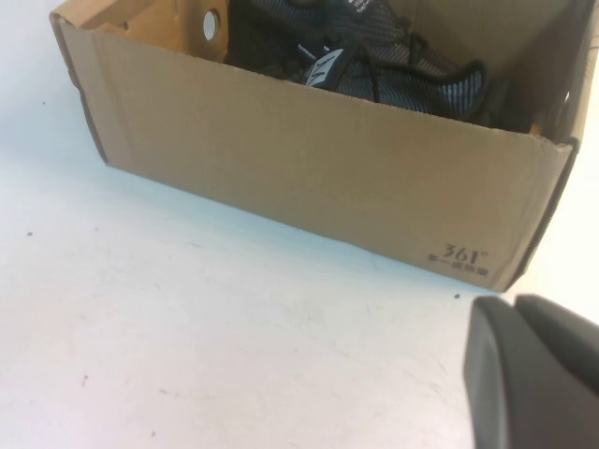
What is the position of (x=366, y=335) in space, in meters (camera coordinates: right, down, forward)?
(0.045, 0.063, 0.337)

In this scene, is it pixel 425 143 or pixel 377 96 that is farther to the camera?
pixel 377 96

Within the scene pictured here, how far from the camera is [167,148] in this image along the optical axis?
0.40 metres

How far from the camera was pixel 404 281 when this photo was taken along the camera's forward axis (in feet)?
1.19

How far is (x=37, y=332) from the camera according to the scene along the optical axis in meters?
0.35

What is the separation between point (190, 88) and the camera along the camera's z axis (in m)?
0.34

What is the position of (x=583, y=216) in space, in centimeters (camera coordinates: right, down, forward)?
(20.1, -1.0, 39.1)

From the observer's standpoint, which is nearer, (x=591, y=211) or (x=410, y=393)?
(x=410, y=393)

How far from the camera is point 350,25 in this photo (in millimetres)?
424

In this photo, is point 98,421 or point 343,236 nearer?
point 98,421

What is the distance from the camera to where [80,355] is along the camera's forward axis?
337 mm

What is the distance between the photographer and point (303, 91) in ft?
0.97

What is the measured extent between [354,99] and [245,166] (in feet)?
0.35

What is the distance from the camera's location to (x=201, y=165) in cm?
39.1

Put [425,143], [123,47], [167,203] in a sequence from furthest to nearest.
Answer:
[167,203] → [123,47] → [425,143]

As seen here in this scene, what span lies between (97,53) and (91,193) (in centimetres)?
11.5

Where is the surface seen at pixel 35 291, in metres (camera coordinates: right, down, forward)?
(-0.167, 0.040, 0.371)

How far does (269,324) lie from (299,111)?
0.425 feet

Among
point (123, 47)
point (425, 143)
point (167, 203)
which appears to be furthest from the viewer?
point (167, 203)

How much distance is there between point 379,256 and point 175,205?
15.5cm

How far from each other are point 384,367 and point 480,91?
17.2 cm

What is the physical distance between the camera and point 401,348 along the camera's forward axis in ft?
1.08

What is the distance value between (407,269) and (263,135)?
12.8 centimetres
